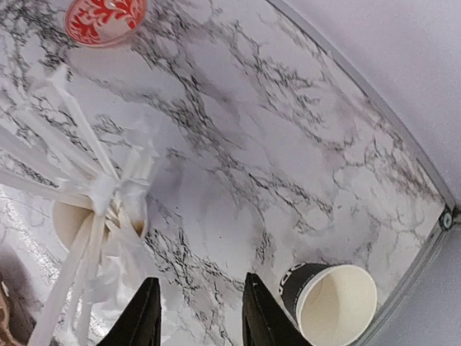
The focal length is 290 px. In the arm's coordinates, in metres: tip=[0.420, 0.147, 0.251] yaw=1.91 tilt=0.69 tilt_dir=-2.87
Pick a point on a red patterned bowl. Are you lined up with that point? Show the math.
Red patterned bowl: pixel (107, 13)
Going straight down, the gripper lands at: (187, 237)
Gap right in the image ≈ -0.121 m
Gap up in the image ≈ 0.311 m
Image right, in the arm's axes = (cos(yaw), sin(yaw)) = (cos(1.91), sin(1.91)) = (-0.333, 0.943)
Image up, in the arm's axes = (-sin(yaw), cos(yaw)) = (-0.943, -0.333)
Move = gap right × image right + gap up × image up = -0.121 × (-0.333, 0.943) + 0.311 × (-0.943, -0.333) = (-0.253, -0.218) m
Target = tip + move = (0.420, 0.147) + (-0.253, -0.218) = (0.167, -0.071) m
Length of the move = √((-0.253)² + (-0.218)²) = 0.334 m
Lined up (within 0.02 m)? 0.334 ≥ 0.02, so no
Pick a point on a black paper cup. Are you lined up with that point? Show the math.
Black paper cup: pixel (331, 300)
Going straight down, the gripper lands at: (187, 237)
Gap right in the image ≈ 0.171 m
Gap up in the image ≈ -0.089 m
Image right, in the arm's axes = (cos(yaw), sin(yaw)) = (cos(1.91), sin(1.91)) = (-0.333, 0.943)
Image up, in the arm's axes = (-sin(yaw), cos(yaw)) = (-0.943, -0.333)
Move = gap right × image right + gap up × image up = 0.171 × (-0.333, 0.943) + (-0.089) × (-0.943, -0.333) = (0.027, 0.191) m
Target = tip + move = (0.420, 0.147) + (0.027, 0.191) = (0.447, 0.338) m
Length of the move = √(0.027² + 0.191²) = 0.193 m
Lined up (within 0.02 m)? 0.193 ≥ 0.02, so no
